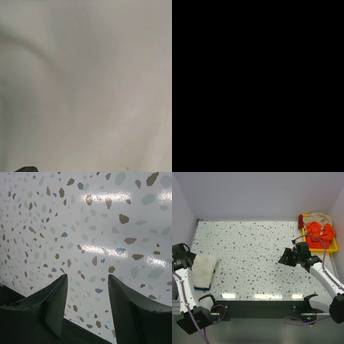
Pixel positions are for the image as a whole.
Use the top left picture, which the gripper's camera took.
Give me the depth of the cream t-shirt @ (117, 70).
28.2 cm
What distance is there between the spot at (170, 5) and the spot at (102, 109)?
10.1 cm
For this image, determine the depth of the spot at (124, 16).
27.5 cm
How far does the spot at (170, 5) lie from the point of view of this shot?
28.2 cm
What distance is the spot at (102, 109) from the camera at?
28.5 cm
